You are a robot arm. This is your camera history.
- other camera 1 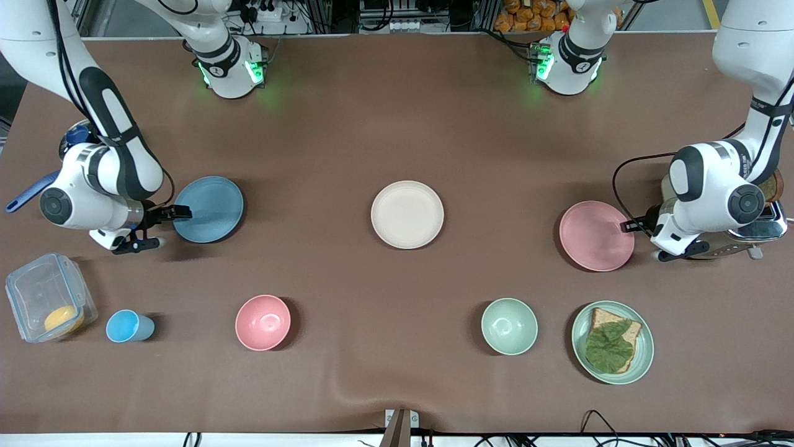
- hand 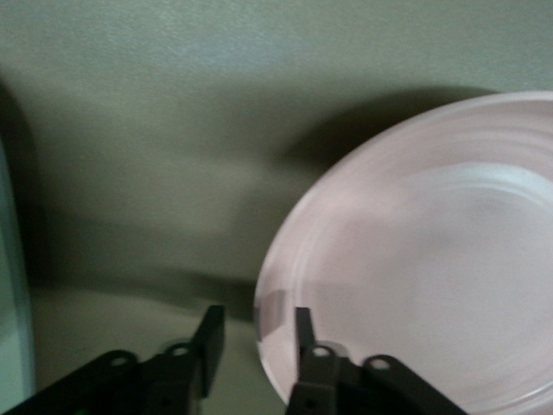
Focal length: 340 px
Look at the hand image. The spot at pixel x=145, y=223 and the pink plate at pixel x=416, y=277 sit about 0.135 meters from each other.
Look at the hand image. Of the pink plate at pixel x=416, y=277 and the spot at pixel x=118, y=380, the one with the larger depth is the pink plate at pixel x=416, y=277.
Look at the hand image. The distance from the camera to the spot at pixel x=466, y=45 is 0.129 meters.
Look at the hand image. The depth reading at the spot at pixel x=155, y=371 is 0.110 meters.
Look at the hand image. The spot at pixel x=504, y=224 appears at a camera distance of 0.155 meters.
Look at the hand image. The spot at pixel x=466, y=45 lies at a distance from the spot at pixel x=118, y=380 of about 0.172 meters.
